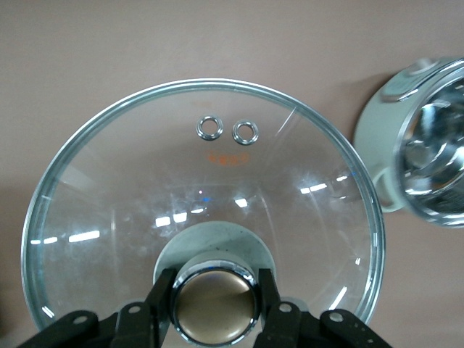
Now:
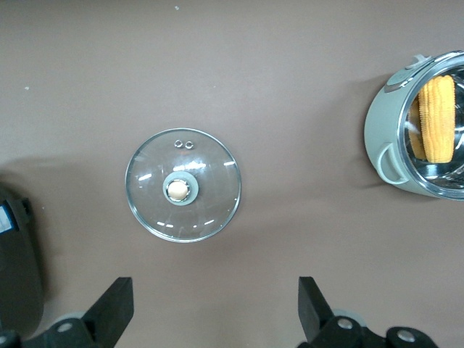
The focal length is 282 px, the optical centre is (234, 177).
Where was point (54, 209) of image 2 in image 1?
out of view
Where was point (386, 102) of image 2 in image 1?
[383, 115]
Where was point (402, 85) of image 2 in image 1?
[404, 97]
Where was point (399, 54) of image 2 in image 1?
[398, 49]
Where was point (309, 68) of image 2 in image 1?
[294, 67]
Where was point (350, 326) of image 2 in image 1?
on the gripper
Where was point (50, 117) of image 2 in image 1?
out of view
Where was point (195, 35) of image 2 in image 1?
[151, 24]
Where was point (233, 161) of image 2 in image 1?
hidden
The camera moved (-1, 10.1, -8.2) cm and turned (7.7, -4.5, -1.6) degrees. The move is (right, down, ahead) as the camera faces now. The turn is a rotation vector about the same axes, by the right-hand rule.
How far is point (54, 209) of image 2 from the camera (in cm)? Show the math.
Same point in image 1: out of view, so can't triangulate
Depth by eye: about 58.9 cm
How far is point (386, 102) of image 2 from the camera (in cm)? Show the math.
Same point in image 1: (383, 115)
Lens distortion: small
With the camera's turn undone = (383, 115) rotated by (-7.7, 4.5, 1.6) degrees = (411, 156)
Disparity in y = 156 - 102 = 54 px
Pixels from centre = 156 - 177 = -21 px
Depth = (focal length * move down - pixels from centre * move ahead) / disparity = (282 * 10.1 - (-21) * (-8.2)) / 54 = (2848.2 - 172.2) / 54 = 2676 / 54 = 49.6 cm
